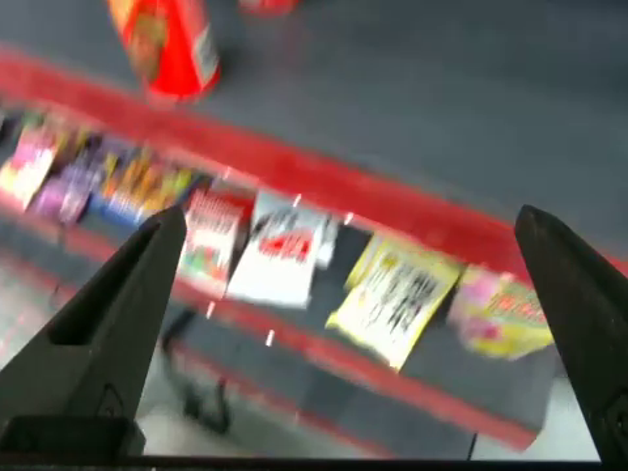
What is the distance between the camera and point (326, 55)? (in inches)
15.1 inches from the camera.
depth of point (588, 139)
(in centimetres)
It's roughly 31.3 centimetres from the lens.
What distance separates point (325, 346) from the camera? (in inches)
About 26.2 inches from the camera.
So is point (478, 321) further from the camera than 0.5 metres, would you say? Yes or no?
Yes
